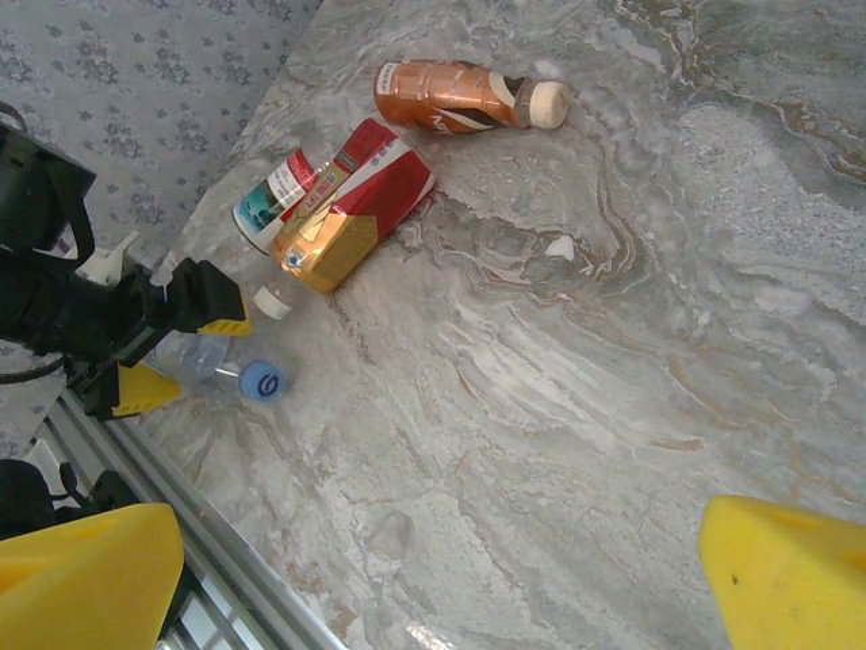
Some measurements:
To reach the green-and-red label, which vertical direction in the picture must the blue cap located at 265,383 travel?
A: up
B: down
A
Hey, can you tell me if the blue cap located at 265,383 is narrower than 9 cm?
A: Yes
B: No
A
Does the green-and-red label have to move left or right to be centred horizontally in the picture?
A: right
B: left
A
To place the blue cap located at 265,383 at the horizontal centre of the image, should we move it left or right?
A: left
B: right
B
